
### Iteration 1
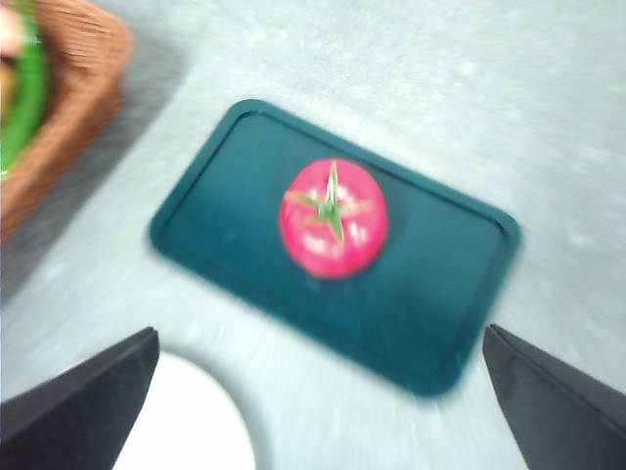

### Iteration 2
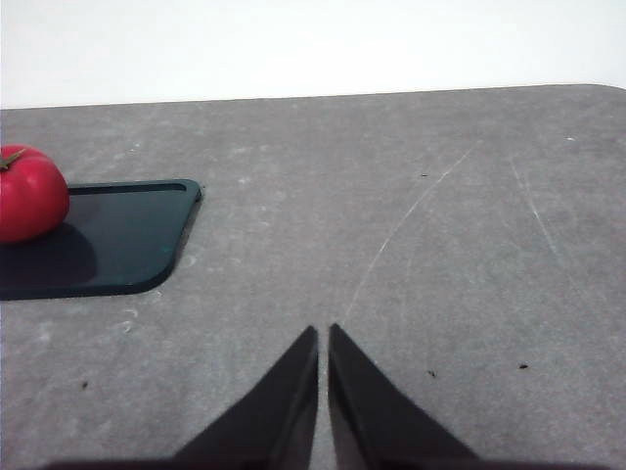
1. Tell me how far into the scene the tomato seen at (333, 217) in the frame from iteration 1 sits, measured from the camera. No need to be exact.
28 cm.
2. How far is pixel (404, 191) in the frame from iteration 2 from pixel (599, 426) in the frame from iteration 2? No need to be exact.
25 cm.
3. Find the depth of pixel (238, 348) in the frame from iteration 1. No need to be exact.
33 cm.
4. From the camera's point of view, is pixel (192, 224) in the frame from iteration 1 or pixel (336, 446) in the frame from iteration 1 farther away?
Pixel (192, 224) in the frame from iteration 1.
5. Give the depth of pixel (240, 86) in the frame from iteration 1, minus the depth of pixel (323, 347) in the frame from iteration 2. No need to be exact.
13 cm.
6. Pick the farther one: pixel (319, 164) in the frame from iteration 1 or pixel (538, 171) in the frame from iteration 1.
Pixel (538, 171) in the frame from iteration 1.
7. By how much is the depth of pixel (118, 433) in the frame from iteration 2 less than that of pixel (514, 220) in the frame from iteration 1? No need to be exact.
12 cm.
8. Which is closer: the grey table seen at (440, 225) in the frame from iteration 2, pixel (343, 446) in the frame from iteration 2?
Pixel (343, 446) in the frame from iteration 2.
